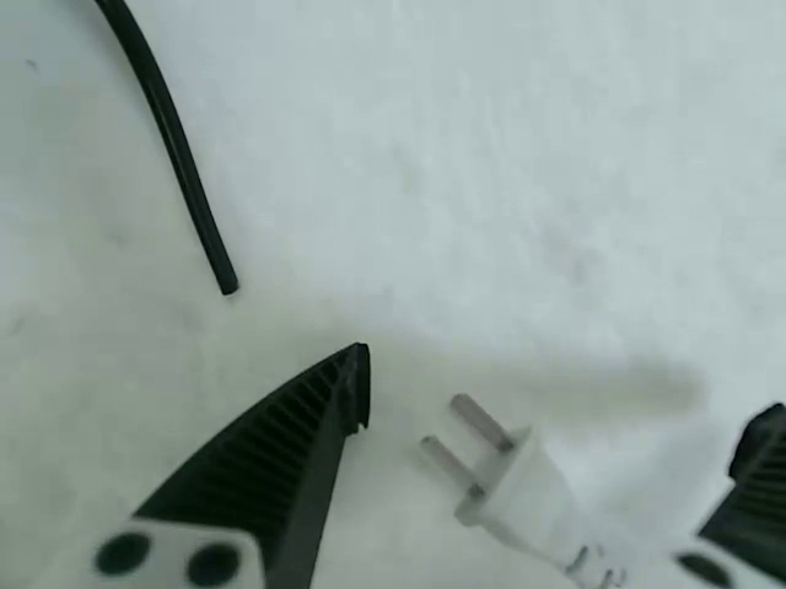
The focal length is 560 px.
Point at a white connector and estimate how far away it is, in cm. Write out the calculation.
Location: (520, 497)
Opposite edges: (483, 525), (563, 475)
Span in pixels = √((563 - 483)² + (525 - 475)²) = 94 px
True span ≈ 2.0 cm
Depth = focal length · true span / span in pixels = 560 · 2.0 / 94 = 11.9 cm
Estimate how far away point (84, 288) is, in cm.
13.3
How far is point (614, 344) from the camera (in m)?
0.12
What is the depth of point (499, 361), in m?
0.12
